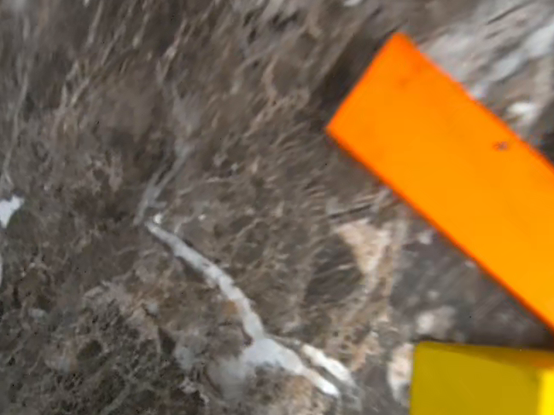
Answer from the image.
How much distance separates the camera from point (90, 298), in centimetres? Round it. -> Around 17 cm.
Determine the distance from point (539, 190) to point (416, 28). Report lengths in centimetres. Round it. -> roughly 5 cm
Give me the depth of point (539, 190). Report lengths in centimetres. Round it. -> Looks like 14 cm.
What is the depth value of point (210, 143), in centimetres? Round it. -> Approximately 17 cm.
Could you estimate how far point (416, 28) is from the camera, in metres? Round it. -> 0.16 m.
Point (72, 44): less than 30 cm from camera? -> yes
